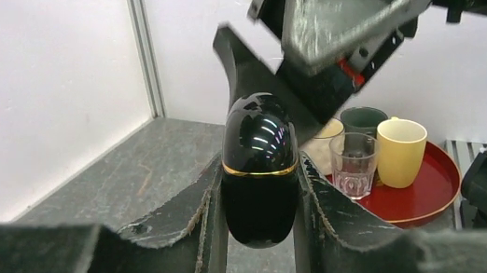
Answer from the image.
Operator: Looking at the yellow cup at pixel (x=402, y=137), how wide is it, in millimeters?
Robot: roughly 71mm
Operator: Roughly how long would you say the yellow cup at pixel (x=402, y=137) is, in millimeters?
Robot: roughly 119mm
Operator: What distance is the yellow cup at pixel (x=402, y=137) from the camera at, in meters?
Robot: roughly 0.629m
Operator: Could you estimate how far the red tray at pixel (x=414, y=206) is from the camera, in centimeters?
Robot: roughly 59.9cm
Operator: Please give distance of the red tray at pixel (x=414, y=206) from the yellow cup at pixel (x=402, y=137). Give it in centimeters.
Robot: roughly 11.6cm
